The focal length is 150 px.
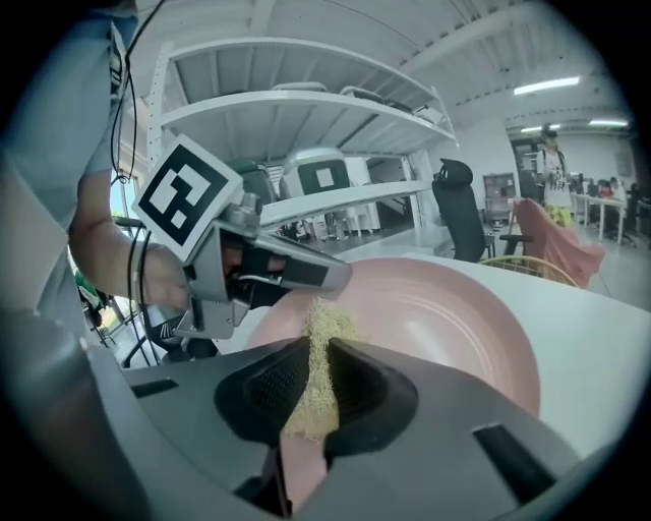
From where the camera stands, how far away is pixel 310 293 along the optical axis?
161 millimetres

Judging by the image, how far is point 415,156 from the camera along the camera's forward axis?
128.8 centimetres

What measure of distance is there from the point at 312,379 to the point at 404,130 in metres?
1.290

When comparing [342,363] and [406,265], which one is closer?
[342,363]

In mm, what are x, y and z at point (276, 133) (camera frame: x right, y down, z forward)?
(-230, -639, 612)

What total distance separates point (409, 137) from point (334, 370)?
1441 mm

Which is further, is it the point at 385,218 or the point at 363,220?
the point at 385,218

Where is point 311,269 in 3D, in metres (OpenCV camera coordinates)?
(-0.009, 0.005, 0.125)

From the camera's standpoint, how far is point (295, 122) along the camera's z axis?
56.4cm

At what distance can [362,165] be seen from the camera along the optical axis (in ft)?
10.546

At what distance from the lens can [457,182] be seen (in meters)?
0.646

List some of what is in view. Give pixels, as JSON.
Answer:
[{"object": "tan sponge", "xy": [327, 324]}]

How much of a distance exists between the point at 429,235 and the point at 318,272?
4.421ft

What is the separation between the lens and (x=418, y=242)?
99.9cm

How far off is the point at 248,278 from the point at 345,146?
118.0 cm

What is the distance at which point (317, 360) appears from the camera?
4.13 inches

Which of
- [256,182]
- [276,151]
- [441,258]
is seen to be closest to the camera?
[441,258]

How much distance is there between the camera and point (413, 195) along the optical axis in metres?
1.537
